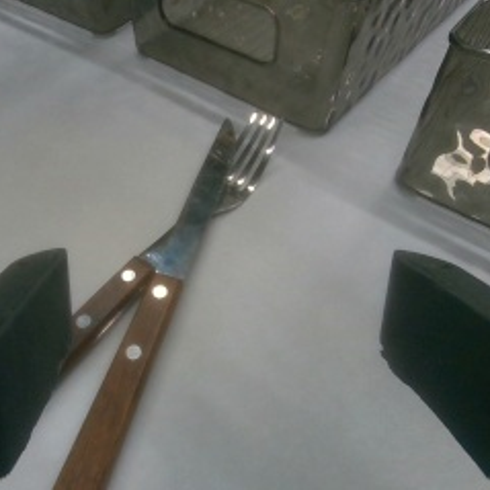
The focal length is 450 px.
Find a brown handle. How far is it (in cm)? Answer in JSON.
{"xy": [89, 466], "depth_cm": 14.4}
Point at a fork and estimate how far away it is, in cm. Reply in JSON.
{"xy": [97, 314], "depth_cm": 17.7}
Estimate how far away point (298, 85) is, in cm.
23.2
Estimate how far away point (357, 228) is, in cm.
21.0
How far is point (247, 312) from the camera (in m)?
0.187
